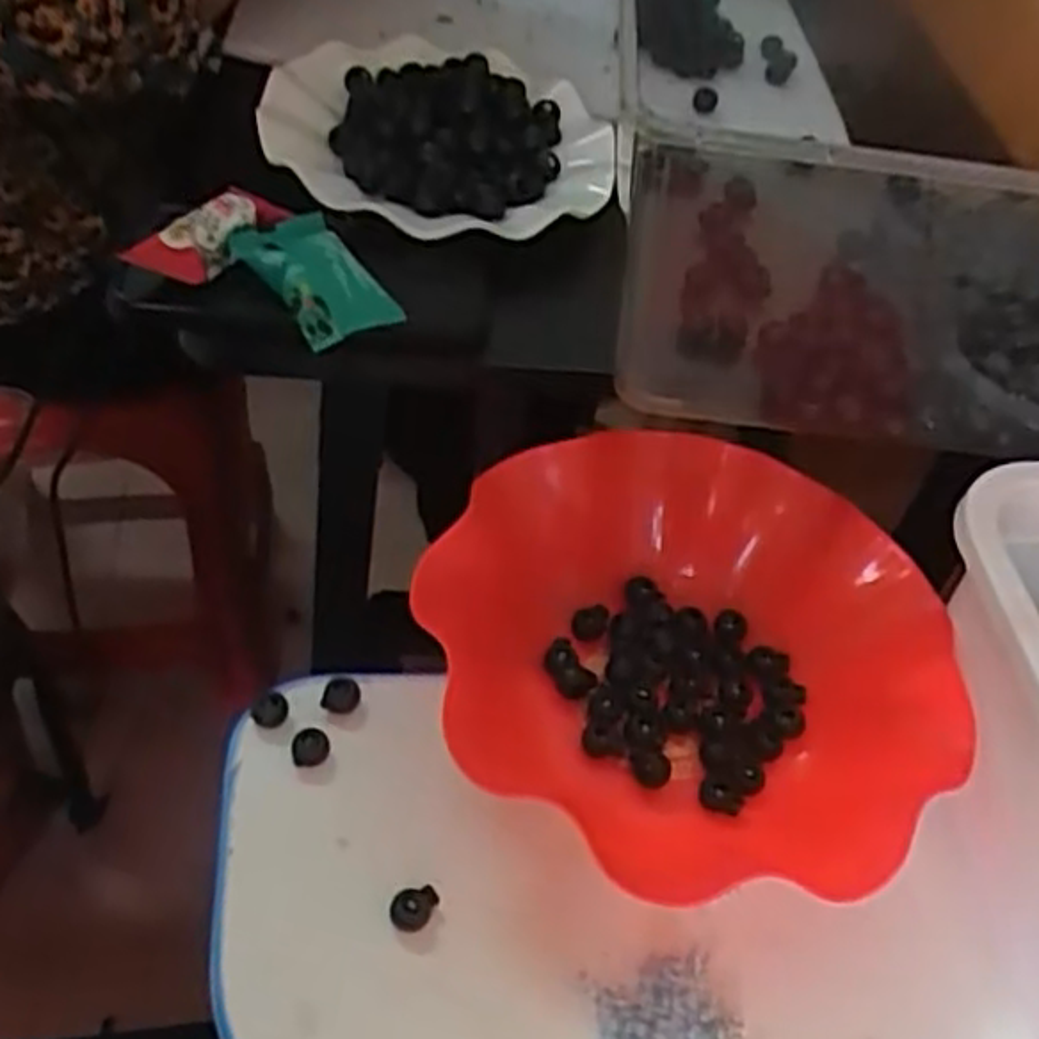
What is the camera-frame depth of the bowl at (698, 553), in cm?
48.3
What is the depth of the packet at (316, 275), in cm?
48.7
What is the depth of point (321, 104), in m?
0.582
